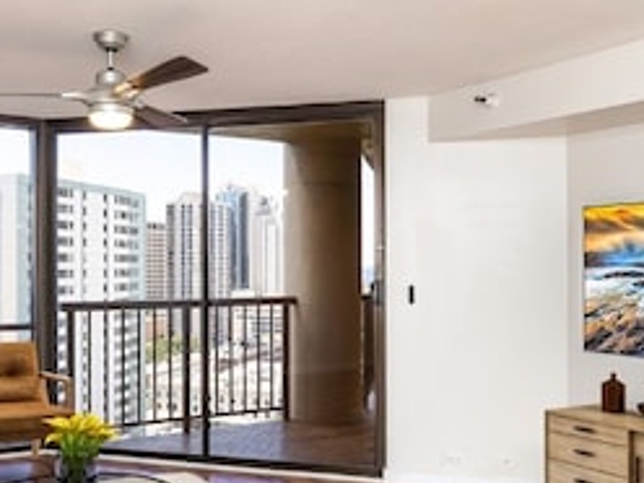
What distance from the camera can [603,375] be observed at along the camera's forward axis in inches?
186

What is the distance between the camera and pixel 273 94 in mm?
4974

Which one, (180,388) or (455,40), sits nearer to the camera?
(455,40)

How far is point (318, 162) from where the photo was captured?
559 cm

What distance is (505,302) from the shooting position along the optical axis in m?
5.01

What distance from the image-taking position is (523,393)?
4.98m

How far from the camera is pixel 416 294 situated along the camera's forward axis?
5.13m

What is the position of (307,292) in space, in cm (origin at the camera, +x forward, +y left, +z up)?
(577, 12, -37)

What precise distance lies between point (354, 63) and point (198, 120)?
1527 mm

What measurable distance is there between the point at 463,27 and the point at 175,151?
8.39 ft

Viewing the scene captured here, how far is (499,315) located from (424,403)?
718 mm

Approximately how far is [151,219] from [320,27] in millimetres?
2508

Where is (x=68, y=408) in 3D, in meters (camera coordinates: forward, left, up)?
(4.70, 1.55, -1.02)

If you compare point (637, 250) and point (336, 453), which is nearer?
point (637, 250)

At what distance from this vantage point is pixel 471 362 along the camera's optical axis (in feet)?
16.6

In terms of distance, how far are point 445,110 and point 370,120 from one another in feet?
1.76

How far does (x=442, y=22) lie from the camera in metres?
3.59

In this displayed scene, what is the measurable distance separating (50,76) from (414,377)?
112 inches

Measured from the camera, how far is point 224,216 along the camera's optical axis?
5569 mm

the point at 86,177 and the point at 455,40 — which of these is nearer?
the point at 455,40

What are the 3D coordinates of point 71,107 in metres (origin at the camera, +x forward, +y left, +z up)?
(5.17, 1.67, 0.88)
